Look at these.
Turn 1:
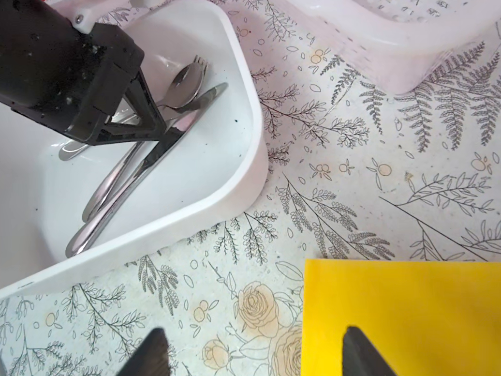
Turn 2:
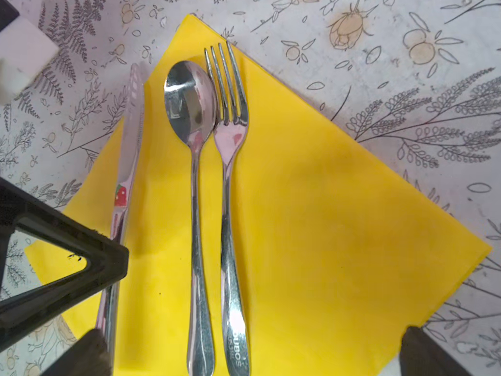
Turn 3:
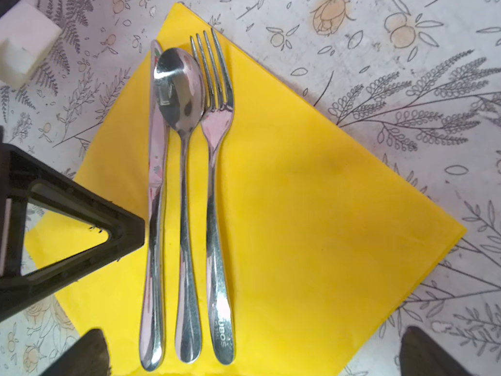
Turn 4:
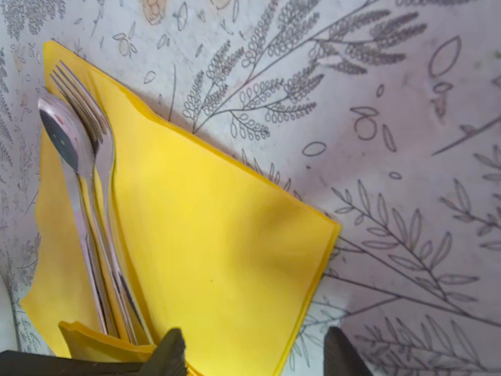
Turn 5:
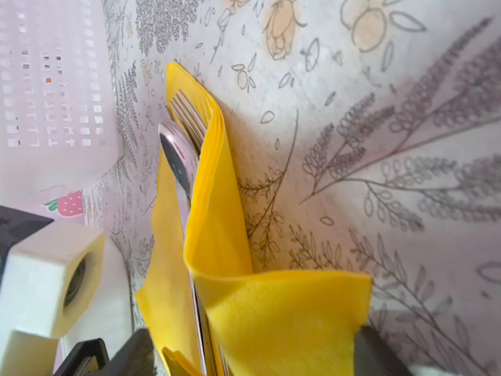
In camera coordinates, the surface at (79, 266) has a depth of 12.6 cm.
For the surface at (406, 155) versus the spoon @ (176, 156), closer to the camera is the surface at (406, 155).
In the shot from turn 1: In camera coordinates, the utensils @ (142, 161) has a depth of 28.7 cm.
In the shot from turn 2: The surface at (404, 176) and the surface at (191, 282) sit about 12.2 cm from each other.
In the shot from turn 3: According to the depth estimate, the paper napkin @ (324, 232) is 15.5 cm from the camera.
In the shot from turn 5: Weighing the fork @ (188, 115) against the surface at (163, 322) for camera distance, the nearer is the fork @ (188, 115).
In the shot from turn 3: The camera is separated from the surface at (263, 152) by 17.1 cm.
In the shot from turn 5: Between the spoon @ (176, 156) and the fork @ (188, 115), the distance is 2.2 cm.
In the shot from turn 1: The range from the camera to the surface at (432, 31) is 12.9 cm.
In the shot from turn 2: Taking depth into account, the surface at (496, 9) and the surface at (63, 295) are 22.6 cm apart.
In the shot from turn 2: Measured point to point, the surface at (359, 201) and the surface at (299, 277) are 4.5 cm apart.
